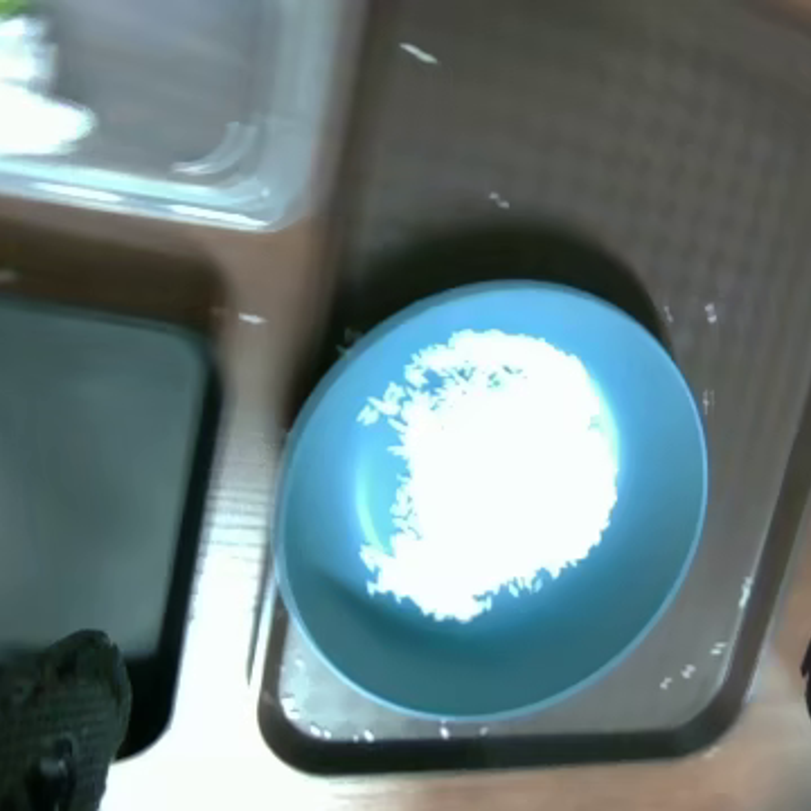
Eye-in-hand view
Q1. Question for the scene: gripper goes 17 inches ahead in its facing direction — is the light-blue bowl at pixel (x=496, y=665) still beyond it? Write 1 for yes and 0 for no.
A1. 0

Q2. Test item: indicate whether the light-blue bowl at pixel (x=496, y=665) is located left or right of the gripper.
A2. right

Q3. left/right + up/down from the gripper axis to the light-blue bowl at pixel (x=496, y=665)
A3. 0.8 inches to the right and 8.3 inches down

